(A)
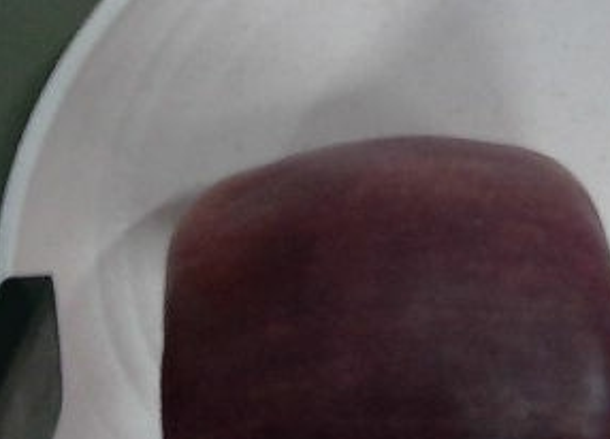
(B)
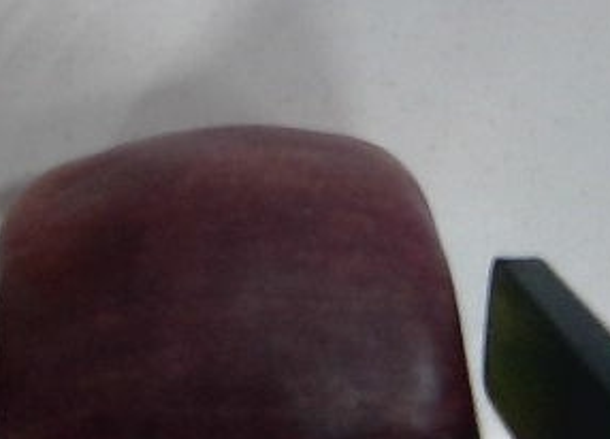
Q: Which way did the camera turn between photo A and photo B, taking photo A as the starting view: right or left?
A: right
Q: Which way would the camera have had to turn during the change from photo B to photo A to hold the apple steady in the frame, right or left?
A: right
